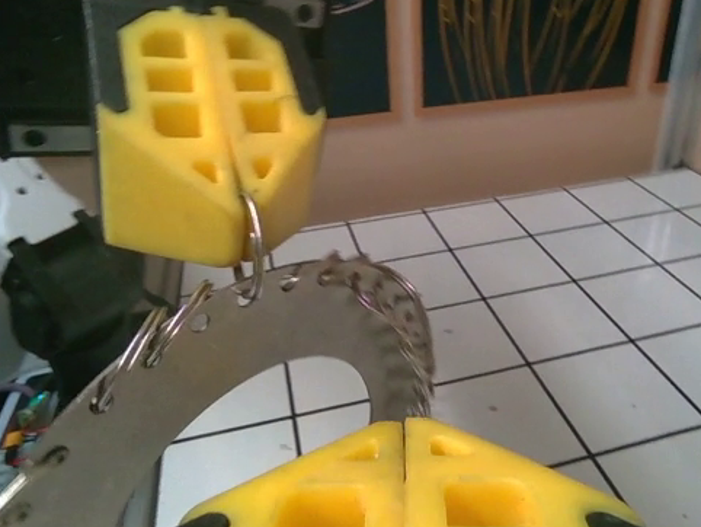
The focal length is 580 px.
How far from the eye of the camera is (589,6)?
720mm

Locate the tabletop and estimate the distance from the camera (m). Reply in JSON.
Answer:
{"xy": [653, 366], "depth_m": 0.467}

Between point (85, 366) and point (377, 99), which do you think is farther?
point (377, 99)

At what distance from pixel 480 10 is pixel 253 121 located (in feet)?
2.157

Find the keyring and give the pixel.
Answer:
[256, 268]

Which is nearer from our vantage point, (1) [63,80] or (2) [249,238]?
(2) [249,238]

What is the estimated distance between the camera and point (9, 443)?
44.9 cm

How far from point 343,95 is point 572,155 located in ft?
1.160

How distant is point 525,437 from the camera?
0.420 meters

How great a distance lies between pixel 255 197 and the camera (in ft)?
0.398

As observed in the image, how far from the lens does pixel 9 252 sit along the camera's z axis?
0.396 metres

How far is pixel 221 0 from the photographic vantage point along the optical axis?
5.92 inches

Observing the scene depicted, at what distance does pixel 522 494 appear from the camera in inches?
2.71

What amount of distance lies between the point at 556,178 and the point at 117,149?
0.799 metres

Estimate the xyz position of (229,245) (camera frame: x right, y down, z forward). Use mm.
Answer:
(-25, -4, 123)

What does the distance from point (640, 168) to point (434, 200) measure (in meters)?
0.341

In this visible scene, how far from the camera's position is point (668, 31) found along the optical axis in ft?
2.475

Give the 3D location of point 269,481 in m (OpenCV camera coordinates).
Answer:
(-0.010, 0.027, 0.073)

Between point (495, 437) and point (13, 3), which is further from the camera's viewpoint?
point (495, 437)
